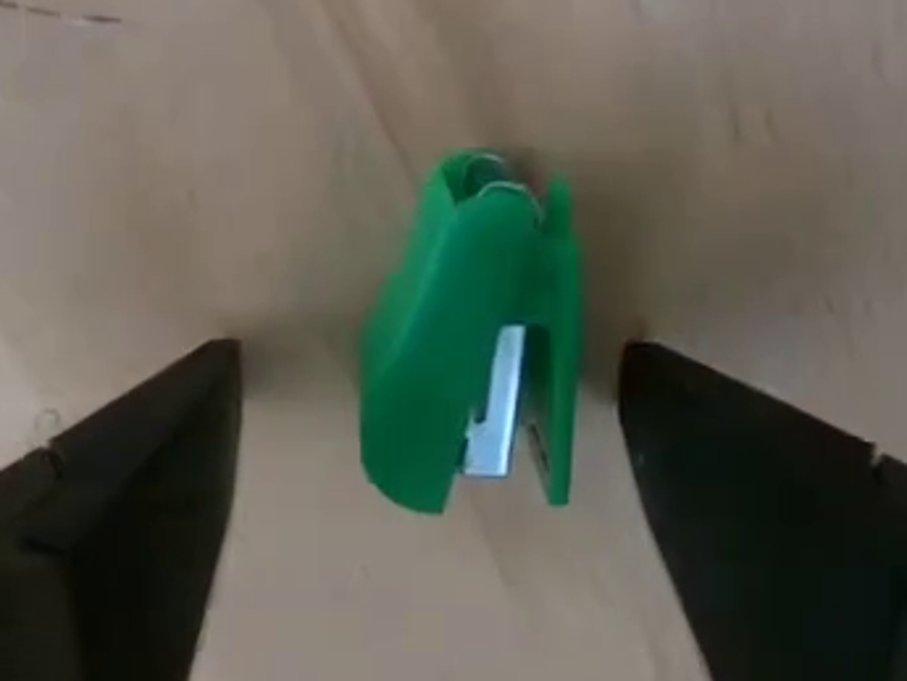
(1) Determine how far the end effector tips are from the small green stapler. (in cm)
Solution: 1.9
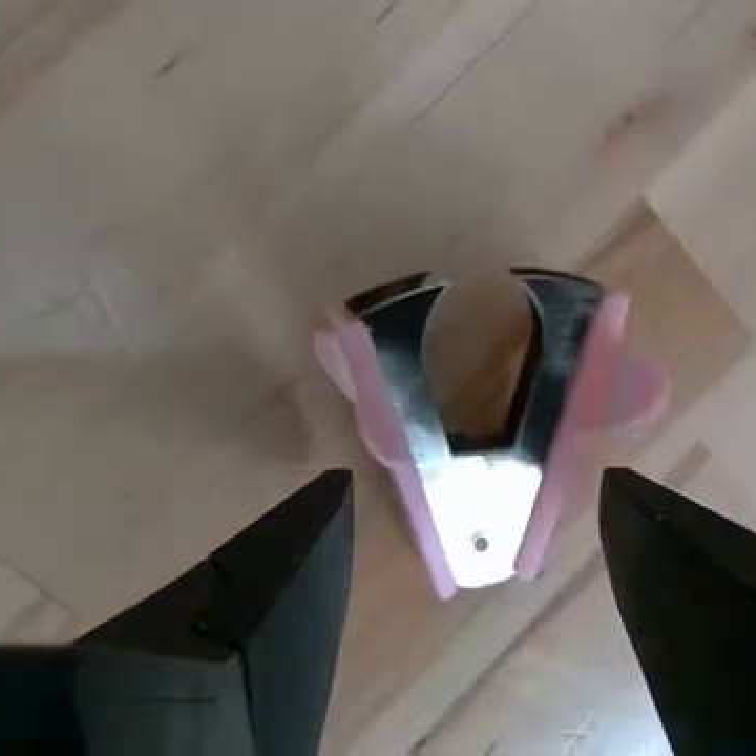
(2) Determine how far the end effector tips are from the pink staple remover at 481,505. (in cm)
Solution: 0.6
